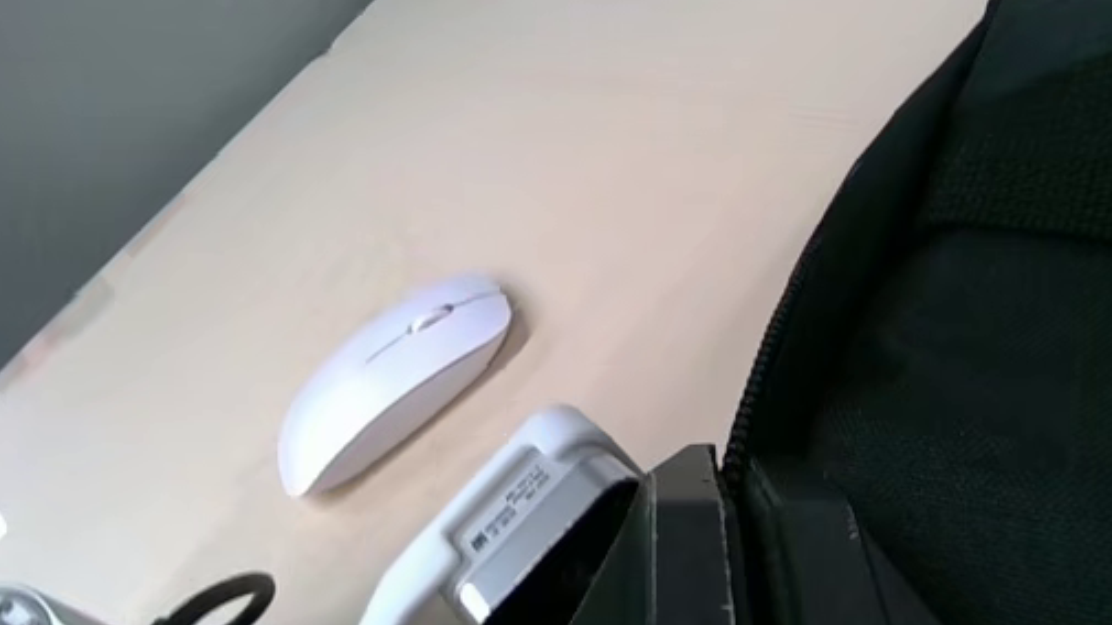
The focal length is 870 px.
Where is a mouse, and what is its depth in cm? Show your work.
Location: (410, 362)
Endpoints: (280, 469), (498, 288)
Span in the image = √((498 - 280)² + (469 - 288)²) = 283 px
Physical span ≈ 10.4 cm
Depth = focal length × physical span / span in the image = 870 × 10.4 / 283 = 32.0 cm
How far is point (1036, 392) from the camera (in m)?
0.104
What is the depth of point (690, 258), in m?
0.287
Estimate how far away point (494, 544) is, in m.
0.150
